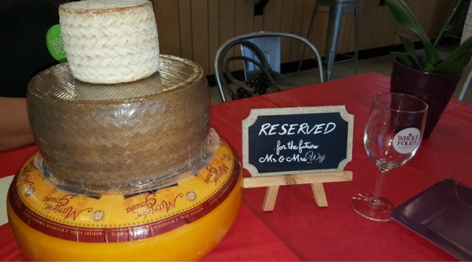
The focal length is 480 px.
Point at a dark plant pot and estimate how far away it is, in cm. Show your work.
Pixel: (425, 89)
Opposite edges: (393, 66), (446, 105)
Apparent size = √((446 - 393)² + (105 - 66)²) = 66 px
Actual size ≈ 13.5 cm
Distance from the camera = focal length × actual size / apparent size = 480 × 13.5 / 66 = 98.2 cm
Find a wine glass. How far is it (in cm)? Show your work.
Pixel: (390, 145)
Opposite edges: (368, 218), (404, 94)
Apparent size = √((404 - 368)² + (218 - 94)²) = 129 px
Actual size ≈ 21.5 cm
Distance from the camera = focal length × actual size / apparent size = 480 × 21.5 / 129 = 80.0 cm
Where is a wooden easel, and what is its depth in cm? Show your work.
Pixel: (297, 180)
Opposite edges: (244, 187), (352, 179)
Apparent size = √((352 - 244)² + (187 - 179)²) = 108 px
Actual size ≈ 18.2 cm
Distance from the camera = focal length × actual size / apparent size = 480 × 18.2 / 108 = 80.9 cm
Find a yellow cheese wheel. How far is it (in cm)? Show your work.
Pixel: (126, 217)
Opposite edges: (11, 225), (239, 205)
Apparent size = √((239 - 11)² + (225 - 205)²) = 229 px
Actual size ≈ 30.7 cm
Distance from the camera = focal length × actual size / apparent size = 480 × 30.7 / 229 = 64.3 cm
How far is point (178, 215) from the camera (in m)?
0.638
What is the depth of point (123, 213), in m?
0.623
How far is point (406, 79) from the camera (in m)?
0.983
